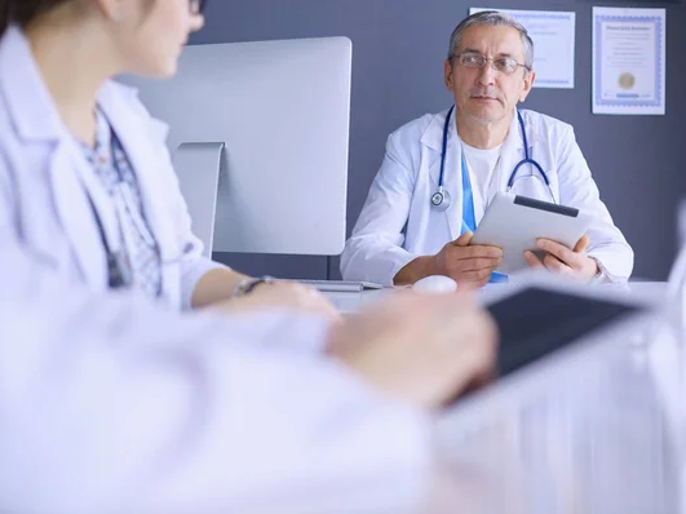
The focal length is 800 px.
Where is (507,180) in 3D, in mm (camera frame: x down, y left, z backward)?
(-239, -509, -2468)

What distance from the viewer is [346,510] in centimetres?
41

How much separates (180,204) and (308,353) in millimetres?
724

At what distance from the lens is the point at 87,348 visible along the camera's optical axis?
425 mm

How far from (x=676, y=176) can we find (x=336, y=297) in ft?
7.44

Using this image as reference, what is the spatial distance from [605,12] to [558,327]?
2972 mm

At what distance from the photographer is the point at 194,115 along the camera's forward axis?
151 centimetres

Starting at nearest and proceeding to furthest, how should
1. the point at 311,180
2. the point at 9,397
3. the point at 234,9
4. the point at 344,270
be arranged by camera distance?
the point at 9,397 → the point at 311,180 → the point at 344,270 → the point at 234,9

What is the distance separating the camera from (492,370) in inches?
21.0

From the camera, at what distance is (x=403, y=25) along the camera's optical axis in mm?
3128

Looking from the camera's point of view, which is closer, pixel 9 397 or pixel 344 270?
pixel 9 397

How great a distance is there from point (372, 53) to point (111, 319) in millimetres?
2746

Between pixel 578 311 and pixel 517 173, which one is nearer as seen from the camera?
pixel 578 311

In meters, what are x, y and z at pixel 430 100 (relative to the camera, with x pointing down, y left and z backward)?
(-0.62, -0.35, -3.14)

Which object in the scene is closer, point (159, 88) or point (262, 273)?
point (159, 88)

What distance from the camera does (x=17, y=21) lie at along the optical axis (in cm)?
89

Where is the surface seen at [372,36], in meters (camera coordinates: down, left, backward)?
(-0.86, -0.12, -3.12)

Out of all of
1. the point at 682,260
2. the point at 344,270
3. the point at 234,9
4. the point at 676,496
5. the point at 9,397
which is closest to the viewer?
the point at 9,397

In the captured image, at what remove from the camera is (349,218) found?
316 cm

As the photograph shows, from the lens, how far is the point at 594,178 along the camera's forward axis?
3.21m

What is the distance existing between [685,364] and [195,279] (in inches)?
29.9

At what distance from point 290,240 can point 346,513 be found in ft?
3.61

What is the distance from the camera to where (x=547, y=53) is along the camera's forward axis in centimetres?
319
